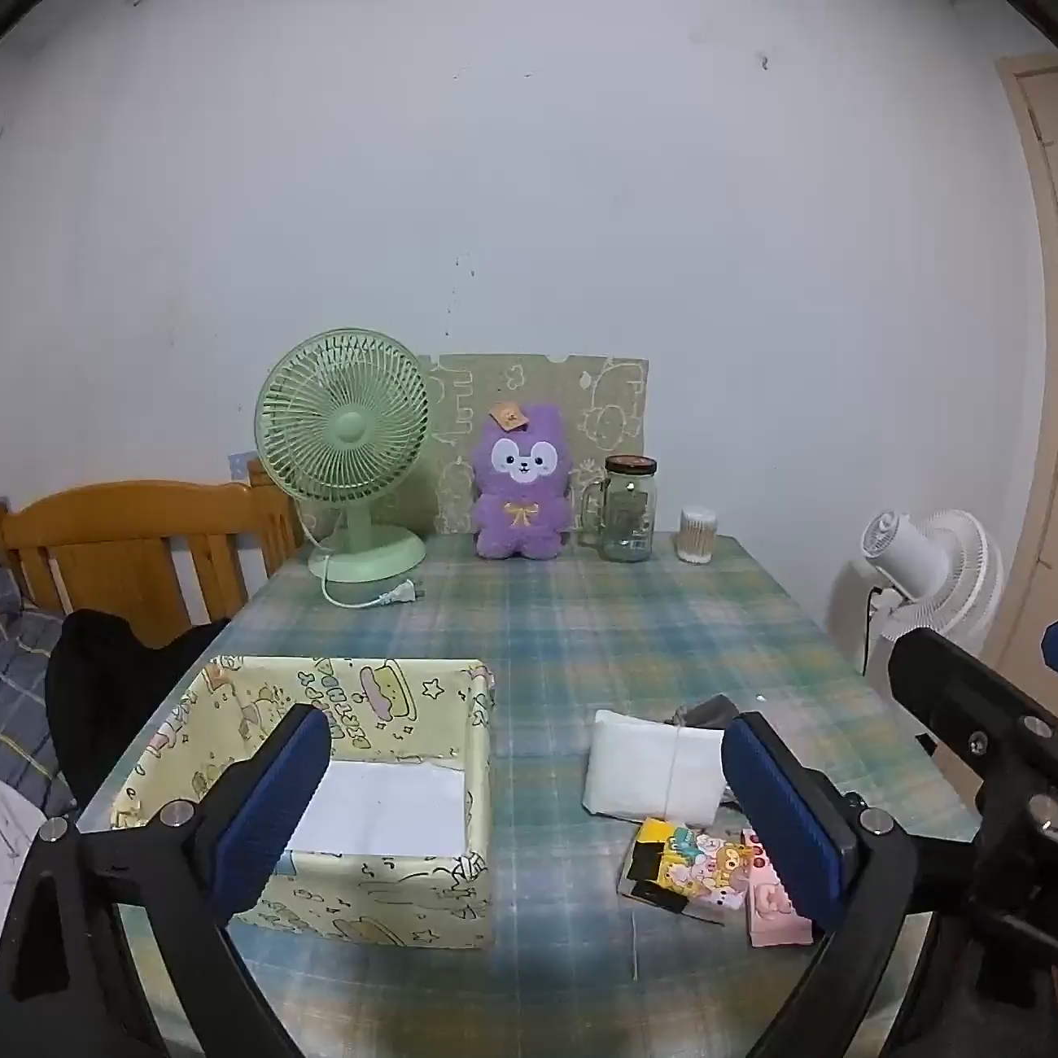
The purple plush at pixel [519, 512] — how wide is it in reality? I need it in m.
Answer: About 0.128 m.
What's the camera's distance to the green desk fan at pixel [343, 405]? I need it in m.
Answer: About 0.514 m.
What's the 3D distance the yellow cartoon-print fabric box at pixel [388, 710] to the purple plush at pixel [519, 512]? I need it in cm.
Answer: About 40.8 cm.
